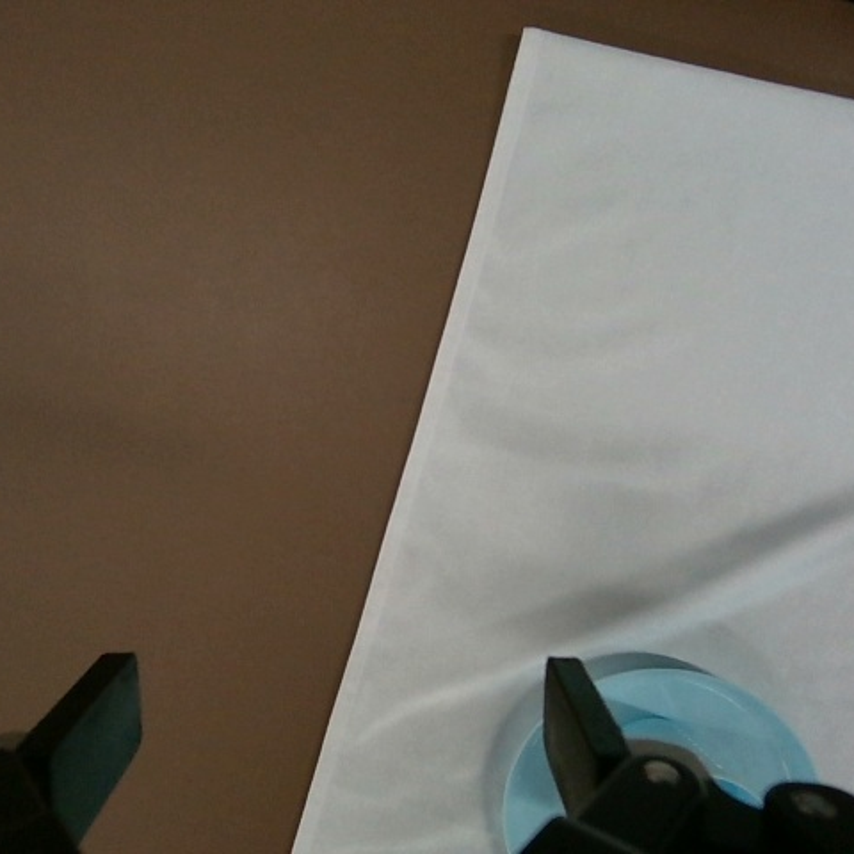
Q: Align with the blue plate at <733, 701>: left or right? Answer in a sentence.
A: Horizontally, the blue plate at <733, 701> is offset from the gripper to the right.
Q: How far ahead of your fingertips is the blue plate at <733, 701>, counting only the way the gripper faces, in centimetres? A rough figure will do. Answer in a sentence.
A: To be level with the blue plate at <733, 701>, the gripper must still advance 24 cm.
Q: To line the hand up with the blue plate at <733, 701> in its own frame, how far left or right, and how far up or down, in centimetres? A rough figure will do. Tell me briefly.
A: Go 22 cm right and 12 cm down.
